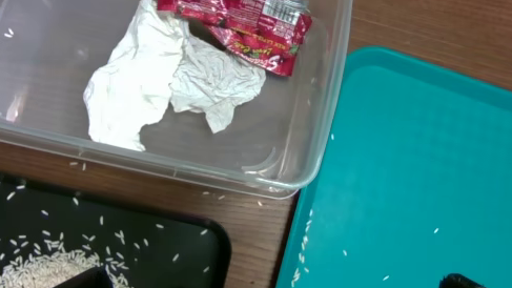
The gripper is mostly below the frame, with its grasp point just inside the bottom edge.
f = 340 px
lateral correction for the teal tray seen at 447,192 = right
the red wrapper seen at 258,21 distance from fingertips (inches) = 10.9
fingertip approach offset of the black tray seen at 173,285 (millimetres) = 154
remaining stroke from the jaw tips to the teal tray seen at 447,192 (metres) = 0.234
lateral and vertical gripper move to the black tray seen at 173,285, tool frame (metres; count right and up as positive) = -0.090, -0.156
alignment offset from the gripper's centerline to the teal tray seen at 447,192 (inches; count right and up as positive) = 7.0, -4.2
